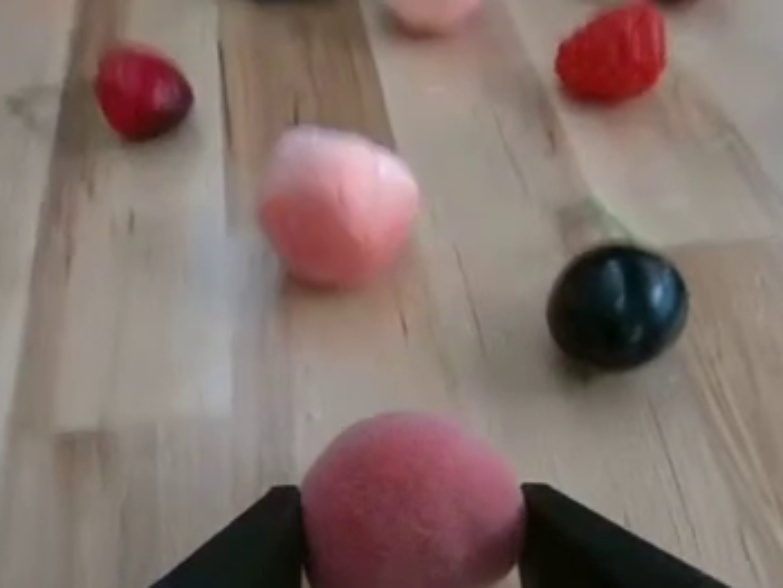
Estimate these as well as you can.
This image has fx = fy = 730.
(1) Copying the photo's arrangement of the round pink fruit at pixel (x=409, y=521) and the black berry onto a shelf, which side would the round pink fruit at pixel (x=409, y=521) occupy, right or left?
Solution: left
(2) Turn the image a quarter turn anticlockwise: which of the round pink fruit at pixel (x=409, y=521) or the black berry is then nearer the left-hand edge?
Solution: the black berry
(3) If this photo were turned upside down, which would then appear higher in it: the round pink fruit at pixel (x=409, y=521) or the black berry?
Solution: the round pink fruit
(4) Which direction, right or left from the camera's perspective, does the black berry travel if someone pushes it directly toward the round pink fruit at pixel (x=409, y=521)?
Solution: left
